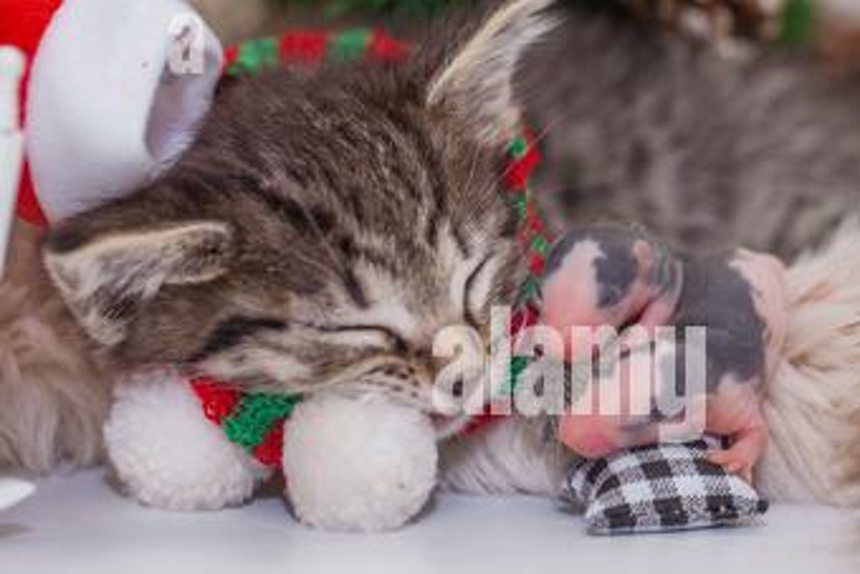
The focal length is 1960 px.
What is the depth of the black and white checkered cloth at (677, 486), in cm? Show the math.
Edge pixels: (562, 498), (746, 481)
Physical size ≈ 3.5 cm
Size in pixels = √((746 - 562)² + (498 - 481)²) = 185 px
Depth = focal length · physical size / size in pixels = 1960 · 3.5 / 185 = 37.1 cm
